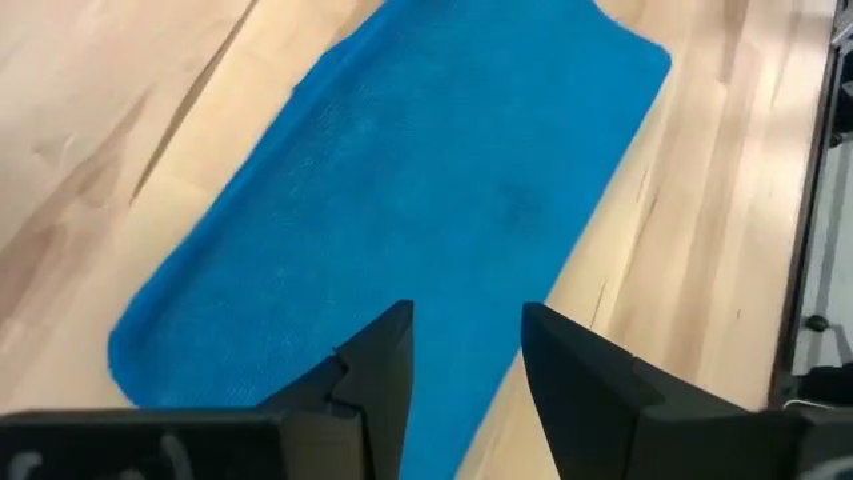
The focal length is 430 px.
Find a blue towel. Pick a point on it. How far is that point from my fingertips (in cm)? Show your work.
Where the fingertips would meet: at (470, 320), depth ≈ 11.0 cm
Blue towel: at (416, 187), depth ≈ 19.2 cm
Ahead = object depth − fingertip depth = 19.2 − 11.0 = 8.2 cm
Right of the fingertips ≈ -1.6 cm
Down from the fingertips ≈ -4.4 cm
Distance = √(ahead² + right² + down²) = √(8.2² + (-1.6)² + (-4.4)²) = 9.4 cm
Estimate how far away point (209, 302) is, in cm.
15.7
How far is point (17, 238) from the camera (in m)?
0.14
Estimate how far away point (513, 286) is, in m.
0.21
